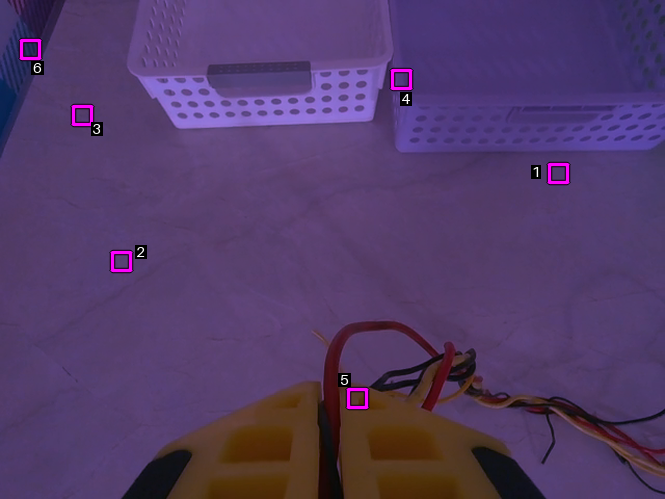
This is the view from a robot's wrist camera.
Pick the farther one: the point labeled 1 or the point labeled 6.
the point labeled 6
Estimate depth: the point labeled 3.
403 mm
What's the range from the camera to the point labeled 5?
82 mm
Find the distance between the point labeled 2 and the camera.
343 mm
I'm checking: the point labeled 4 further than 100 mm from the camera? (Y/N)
Y
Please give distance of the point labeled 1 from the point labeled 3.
458 mm
